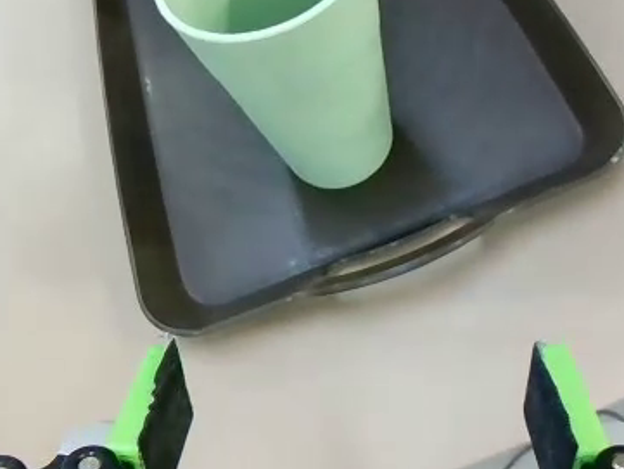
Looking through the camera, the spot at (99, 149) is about 16.3 in away.
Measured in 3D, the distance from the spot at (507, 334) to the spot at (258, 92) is 6.8 in.
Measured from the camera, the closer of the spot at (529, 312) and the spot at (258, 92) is the spot at (258, 92).
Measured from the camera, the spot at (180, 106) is 16.0 in away.
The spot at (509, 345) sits 12.0 in from the camera.
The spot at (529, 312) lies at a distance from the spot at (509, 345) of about 0.8 in.
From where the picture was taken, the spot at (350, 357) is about 12.7 in away.
